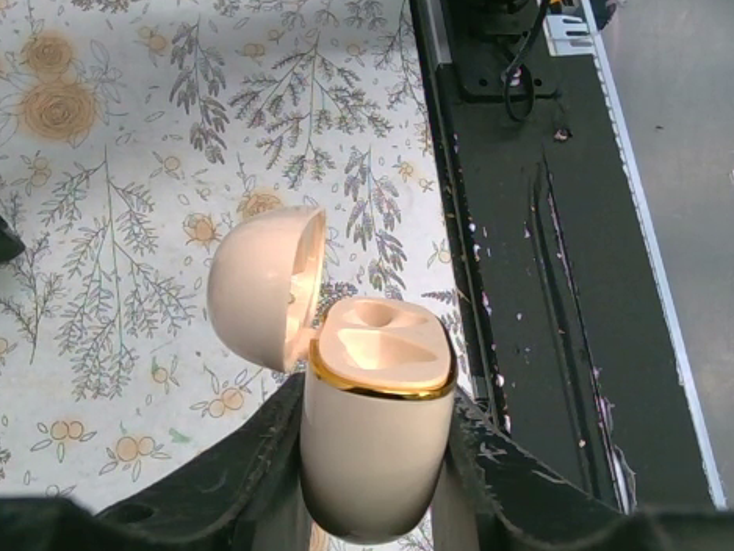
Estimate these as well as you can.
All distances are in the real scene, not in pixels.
From the point at (218, 424) to the point at (601, 378) it is 9.1 inches.
The depth of the point at (218, 424) is 14.5 inches.
Between the point at (384, 404) and the point at (573, 288), the nearer to the camera turns out to be the point at (384, 404).
The point at (603, 213) lies at roughly 17.7 inches from the camera.
Looking at the point at (161, 381) and the point at (371, 193), the camera sits closer to the point at (161, 381).
